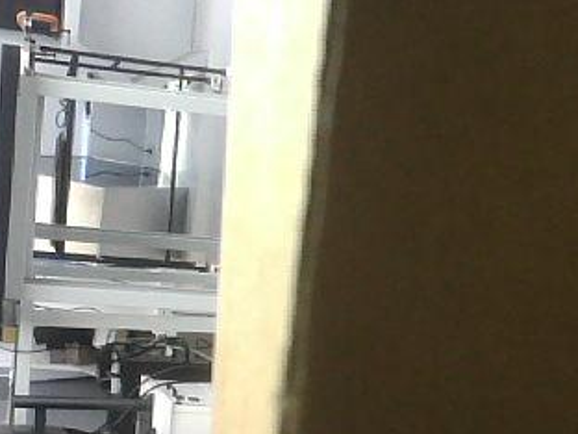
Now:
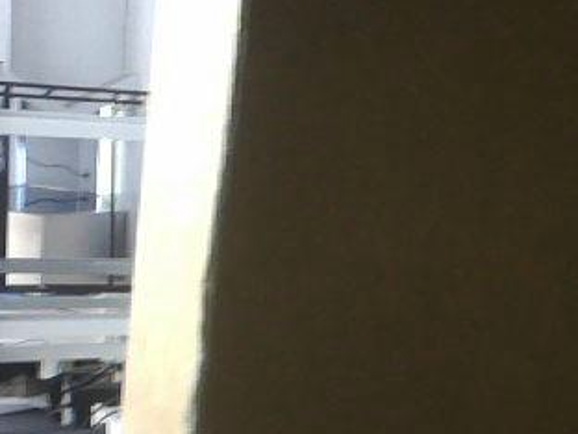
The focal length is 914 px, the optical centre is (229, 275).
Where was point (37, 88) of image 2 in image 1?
[105, 58]
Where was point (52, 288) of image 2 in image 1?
[109, 259]
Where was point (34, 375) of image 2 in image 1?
[88, 343]
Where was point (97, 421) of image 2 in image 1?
[145, 392]
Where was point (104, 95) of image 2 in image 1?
[172, 70]
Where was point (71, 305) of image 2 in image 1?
[126, 276]
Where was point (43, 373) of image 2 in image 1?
[96, 341]
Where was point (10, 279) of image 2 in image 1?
[68, 247]
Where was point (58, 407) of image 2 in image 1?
[107, 375]
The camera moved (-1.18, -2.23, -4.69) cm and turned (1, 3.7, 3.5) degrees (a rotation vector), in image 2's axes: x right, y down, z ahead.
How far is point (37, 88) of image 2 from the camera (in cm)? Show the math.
Match in image 1: (105, 58)
Lens distortion: small
Corrected for the turn = (105, 58) rotated by (-1, -3.7, -3.5) degrees = (32, 82)
Shift in y = 82 - 88 = -6 px, too small to triangulate
Estimated depth ≈ 453.3 cm
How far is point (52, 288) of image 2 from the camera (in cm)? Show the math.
Match in image 1: (109, 259)
Lens distortion: small
Corrected for the turn = (109, 259) rotated by (-1, -3.7, -3.5) degrees = (48, 284)
Shift in x = 48 - 52 = -4 px, too small to triangulate
Estimated depth ≈ 363.9 cm
